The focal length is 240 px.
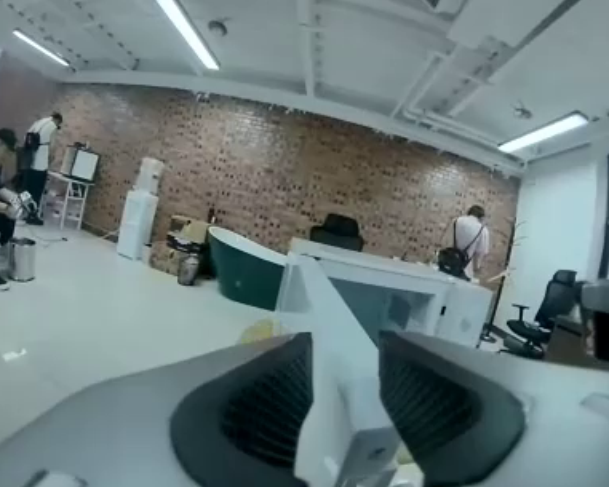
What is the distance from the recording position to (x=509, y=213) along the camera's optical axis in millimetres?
2874

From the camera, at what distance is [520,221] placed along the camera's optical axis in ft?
8.858

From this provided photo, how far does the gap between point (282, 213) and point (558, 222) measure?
3651mm

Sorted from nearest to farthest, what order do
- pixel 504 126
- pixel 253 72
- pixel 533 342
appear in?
pixel 533 342 < pixel 504 126 < pixel 253 72

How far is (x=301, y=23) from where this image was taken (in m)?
1.683

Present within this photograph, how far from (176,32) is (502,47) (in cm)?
372.2

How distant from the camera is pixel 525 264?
8.252 ft

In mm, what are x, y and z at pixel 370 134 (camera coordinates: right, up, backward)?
(861, 1488, -2993)

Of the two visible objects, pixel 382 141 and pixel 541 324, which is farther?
pixel 382 141

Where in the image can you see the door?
(333, 376)

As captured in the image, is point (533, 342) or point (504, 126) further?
point (504, 126)

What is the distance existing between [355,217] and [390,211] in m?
0.488

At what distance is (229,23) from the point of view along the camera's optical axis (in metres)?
2.102

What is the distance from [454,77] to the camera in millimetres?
1933

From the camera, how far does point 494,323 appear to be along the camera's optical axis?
2.821 metres

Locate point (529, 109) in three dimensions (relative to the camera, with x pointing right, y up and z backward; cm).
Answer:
(256.8, 155.1, -178.3)

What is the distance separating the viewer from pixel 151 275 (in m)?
2.680

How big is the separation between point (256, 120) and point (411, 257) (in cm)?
286.2
